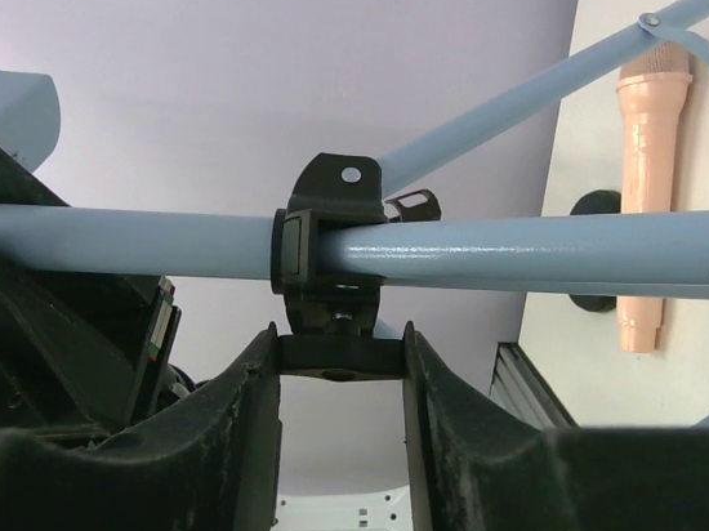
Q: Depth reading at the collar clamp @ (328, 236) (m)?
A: 0.127 m
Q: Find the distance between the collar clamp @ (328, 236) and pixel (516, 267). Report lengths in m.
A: 0.046 m
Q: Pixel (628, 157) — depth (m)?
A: 0.377 m
